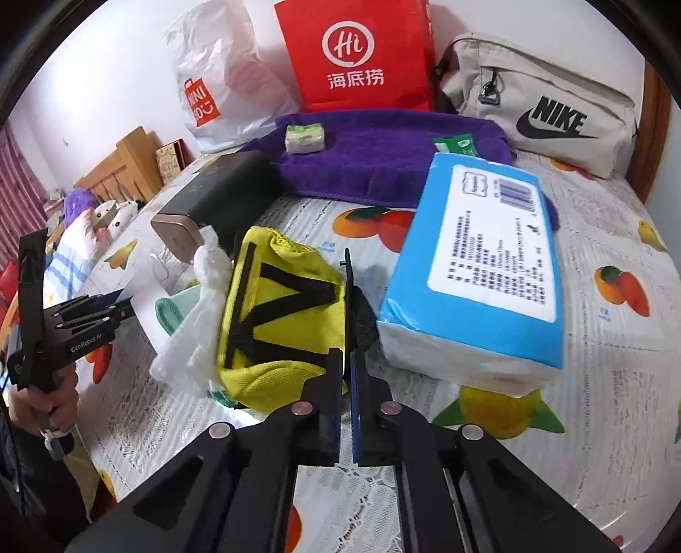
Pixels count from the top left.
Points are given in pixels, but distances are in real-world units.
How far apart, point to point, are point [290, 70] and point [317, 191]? Approximately 36.8 centimetres
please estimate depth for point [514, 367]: Approximately 9.3 centimetres
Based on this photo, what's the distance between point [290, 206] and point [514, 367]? Approximately 25.1 centimetres
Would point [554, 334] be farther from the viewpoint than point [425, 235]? No
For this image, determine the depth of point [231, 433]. Approximately 6.3 centimetres
